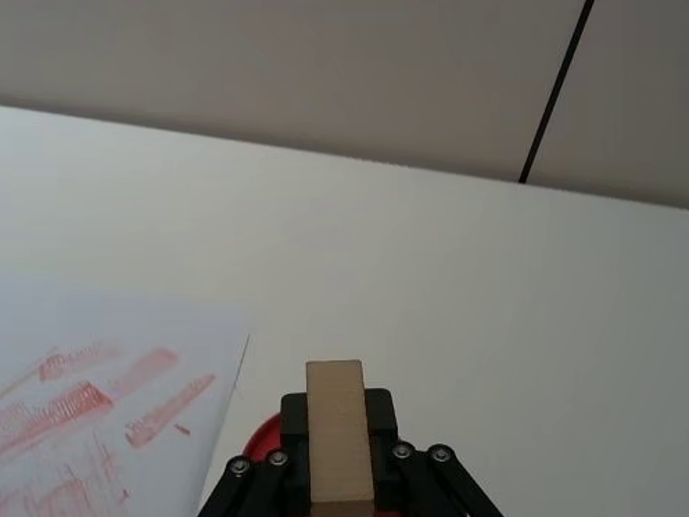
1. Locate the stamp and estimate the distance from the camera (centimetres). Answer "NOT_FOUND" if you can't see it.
337,437, 15 centimetres
